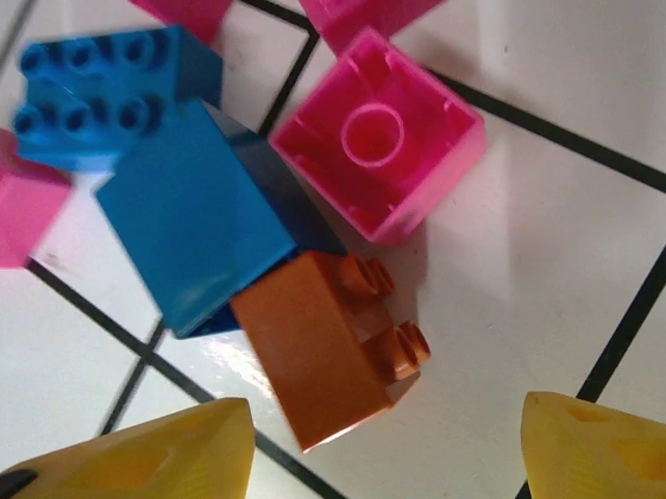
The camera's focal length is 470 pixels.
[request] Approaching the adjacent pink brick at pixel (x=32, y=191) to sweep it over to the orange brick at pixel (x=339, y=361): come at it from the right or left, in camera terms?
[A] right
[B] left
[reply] [B]
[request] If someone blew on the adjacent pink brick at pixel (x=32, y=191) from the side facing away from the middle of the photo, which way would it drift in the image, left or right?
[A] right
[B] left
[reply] [A]
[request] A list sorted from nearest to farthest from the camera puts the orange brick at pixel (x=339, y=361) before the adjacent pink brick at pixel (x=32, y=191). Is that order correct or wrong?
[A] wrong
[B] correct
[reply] [B]
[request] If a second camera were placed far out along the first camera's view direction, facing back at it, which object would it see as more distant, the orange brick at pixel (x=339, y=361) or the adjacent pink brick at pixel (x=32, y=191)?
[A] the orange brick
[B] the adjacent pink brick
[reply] [A]
